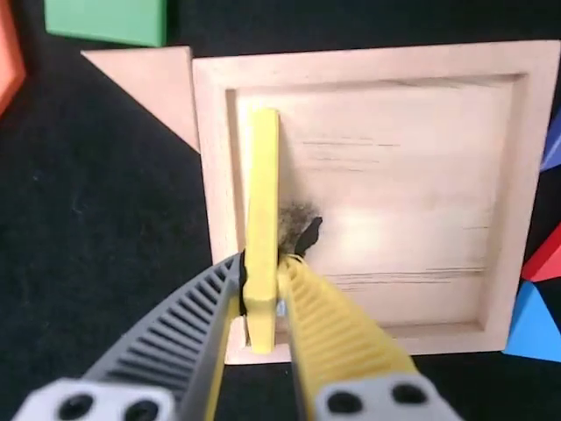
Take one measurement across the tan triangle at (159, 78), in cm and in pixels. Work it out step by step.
Actual span ≈ 2.4 cm
Edge pixels: (139, 103), (187, 47)
Apparent span = √((187 − 139)² + (103 − 47)²) = 74 px
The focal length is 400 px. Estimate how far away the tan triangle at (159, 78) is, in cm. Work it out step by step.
Distance = focal length × actual span ÷ apparent span = 400 × 2.4 ÷ 74 = 13.0 cm
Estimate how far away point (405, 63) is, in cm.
12.9
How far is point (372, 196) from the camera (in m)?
0.145
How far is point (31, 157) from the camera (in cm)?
14.0
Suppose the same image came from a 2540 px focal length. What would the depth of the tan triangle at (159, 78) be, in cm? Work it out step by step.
Distance = focal length × actual span ÷ apparent span = 2540 × 2.4 ÷ 74 = 82.4 cm
